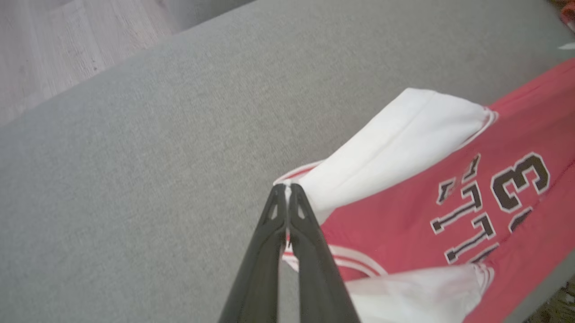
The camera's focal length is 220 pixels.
Prompt: How far do you reckon the spot at (126, 247) is from the spot at (511, 24) in centimetres? A rough figure will do. Return JSON.
Response: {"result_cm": 53}

Prompt: Depth check: is the spot at (126, 247) in front of the spot at (511, 24) from the camera's point of view? Return JSON.
Response: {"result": true}

Prompt: Camera-to-spot at (393, 219) range in centimetres? A rough figure will do. Return JSON.
Response: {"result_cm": 21}

